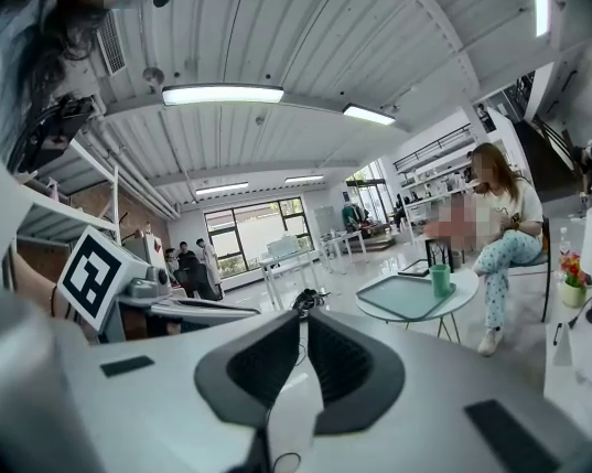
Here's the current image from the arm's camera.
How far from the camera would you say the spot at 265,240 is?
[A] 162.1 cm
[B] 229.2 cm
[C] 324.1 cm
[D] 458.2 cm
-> [D] 458.2 cm
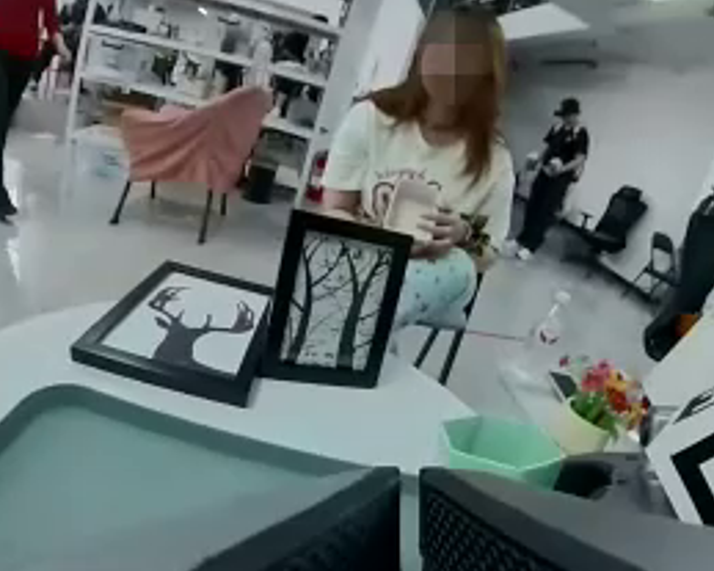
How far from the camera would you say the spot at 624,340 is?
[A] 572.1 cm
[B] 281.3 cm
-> [B] 281.3 cm
